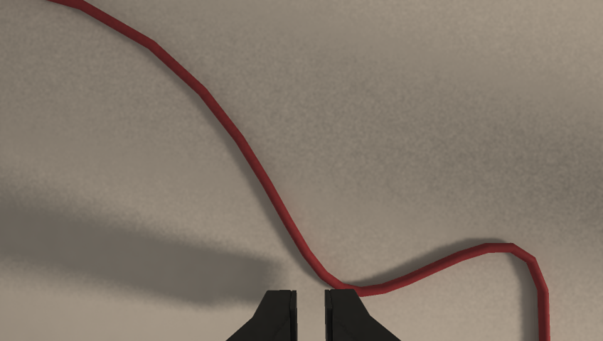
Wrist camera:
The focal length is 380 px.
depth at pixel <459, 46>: 14.3 centimetres.
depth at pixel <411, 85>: 14.4 centimetres.
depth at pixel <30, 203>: 14.7 centimetres.
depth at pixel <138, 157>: 14.6 centimetres.
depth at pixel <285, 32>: 14.3 centimetres.
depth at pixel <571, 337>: 14.9 centimetres.
